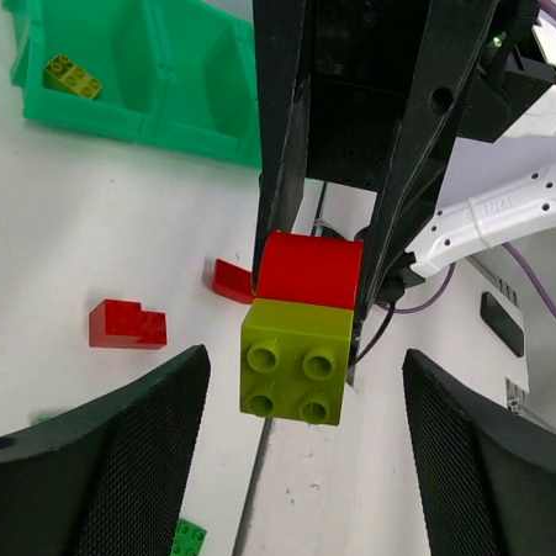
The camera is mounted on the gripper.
Relative to the dark green lego at pixel (189,539), is the camera's pointing error a leftward one?
A. no
B. yes
Answer:
A
After turning this image a quarter turn clockwise, is the red lego at pixel (306,270) above or below the dark green lego at pixel (189,539)?
A. above
B. below
Answer:
B
